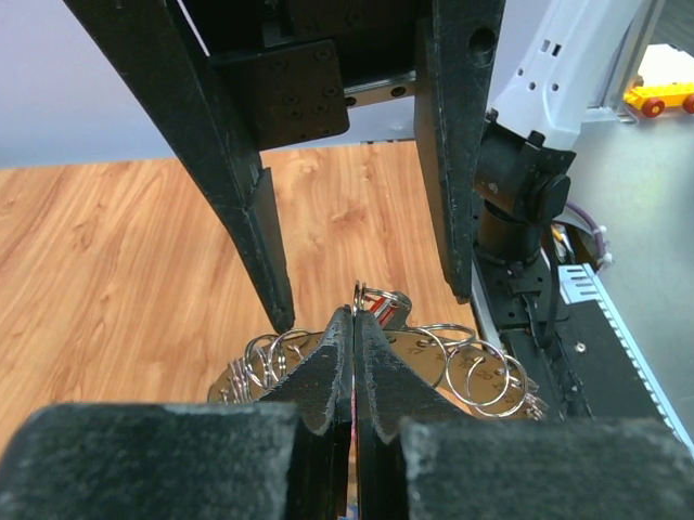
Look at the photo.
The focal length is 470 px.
Query: Estimate how far from the lens point 561,92 is. Give it in millimeters. Tell me briefly.
Result: I'd say 352 mm.
Query: Tell me the distance from the camera to point 632,202. Give it in millimeters. Tell me briefly.
Result: Maybe 547 mm.
Query: depth from camera for point 348,276
Give it in millimeters. Tell me briefly.
Result: Roughly 490 mm from the viewpoint.
Query: Verify: point 243,274 has smaller depth from the camera than point 58,215.
Result: yep
Query: How far is point 203,69 from where the picture was taken? Give it in millimeters. Tell me briefly.
Result: It's roughly 122 mm from the lens.
Query: Checking: how far is point 561,92 from point 632,202? Give it in millimeters. Tell me briefly.
Result: It's about 270 mm.
Query: need distance point 203,69 to point 159,339
Give it in millimeters. Tell me briefly.
Result: 376 mm or so.
